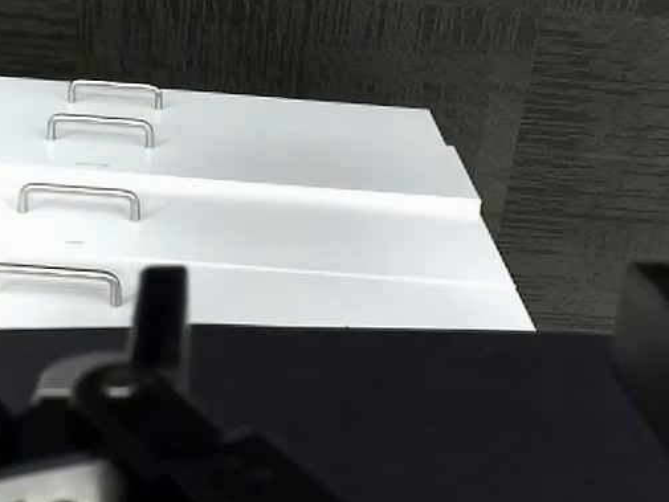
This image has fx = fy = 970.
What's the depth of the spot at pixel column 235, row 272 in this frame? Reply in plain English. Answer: Depth: 819 mm.
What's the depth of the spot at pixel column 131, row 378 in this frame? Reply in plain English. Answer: Depth: 120 mm.
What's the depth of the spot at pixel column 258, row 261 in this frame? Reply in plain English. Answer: Depth: 843 mm.
